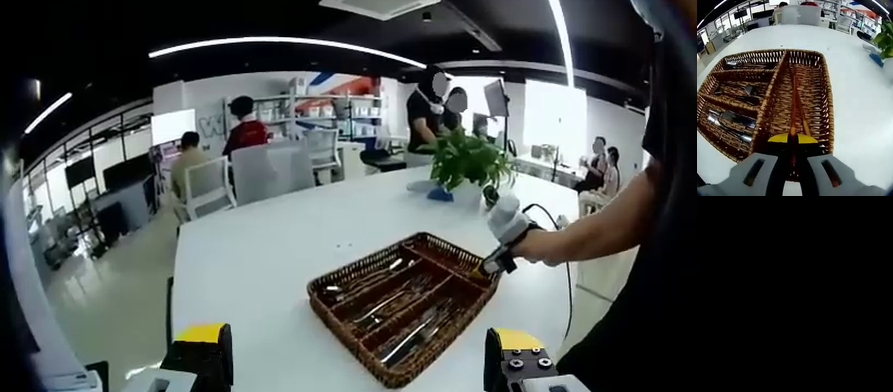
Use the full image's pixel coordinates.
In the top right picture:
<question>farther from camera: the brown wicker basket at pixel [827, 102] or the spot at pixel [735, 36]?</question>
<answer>the spot at pixel [735, 36]</answer>
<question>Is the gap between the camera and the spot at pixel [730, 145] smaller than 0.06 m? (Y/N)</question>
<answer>N</answer>
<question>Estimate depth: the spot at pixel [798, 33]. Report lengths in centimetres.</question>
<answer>41.3 cm</answer>
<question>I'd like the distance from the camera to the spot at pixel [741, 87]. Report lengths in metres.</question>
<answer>0.187 m</answer>
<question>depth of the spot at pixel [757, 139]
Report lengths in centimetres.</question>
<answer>10.0 cm</answer>
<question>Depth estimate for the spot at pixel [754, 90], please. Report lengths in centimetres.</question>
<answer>18.2 cm</answer>
